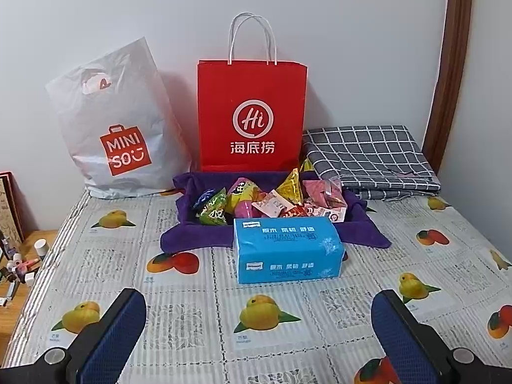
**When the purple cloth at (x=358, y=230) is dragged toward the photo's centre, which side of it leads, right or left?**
Left.

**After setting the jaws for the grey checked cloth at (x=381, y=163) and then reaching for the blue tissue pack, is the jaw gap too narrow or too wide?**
Too wide.

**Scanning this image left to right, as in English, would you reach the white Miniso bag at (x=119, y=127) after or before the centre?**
Before.

